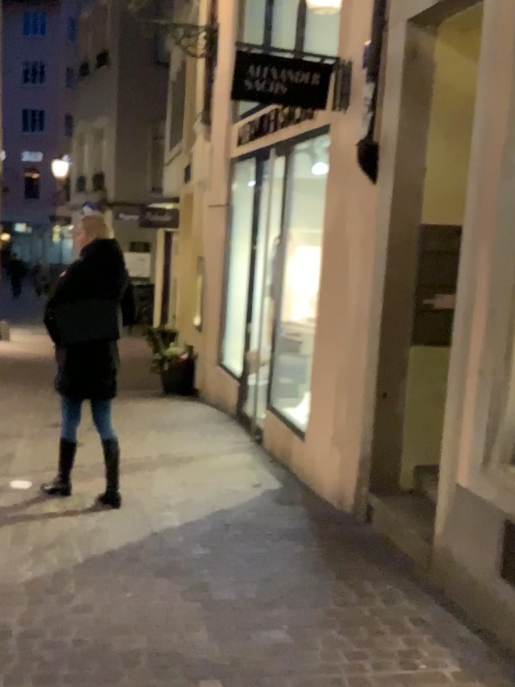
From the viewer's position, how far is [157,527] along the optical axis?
4.87m

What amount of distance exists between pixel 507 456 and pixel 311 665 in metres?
1.20

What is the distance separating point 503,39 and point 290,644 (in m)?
2.52

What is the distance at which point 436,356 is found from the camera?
498cm

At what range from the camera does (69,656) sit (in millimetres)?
3134

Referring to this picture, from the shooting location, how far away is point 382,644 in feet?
11.2

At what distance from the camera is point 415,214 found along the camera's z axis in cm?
499

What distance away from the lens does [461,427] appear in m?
3.95

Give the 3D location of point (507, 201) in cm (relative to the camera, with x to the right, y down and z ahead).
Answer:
(100, -56, 366)

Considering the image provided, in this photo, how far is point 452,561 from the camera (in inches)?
154

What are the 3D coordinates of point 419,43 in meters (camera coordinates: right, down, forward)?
(0.85, -1.57, 4.79)

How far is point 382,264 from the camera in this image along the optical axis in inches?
197

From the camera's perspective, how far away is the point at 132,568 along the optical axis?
13.7 ft

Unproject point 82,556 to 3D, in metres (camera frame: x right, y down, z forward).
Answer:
(-0.86, 1.04, 4.30)
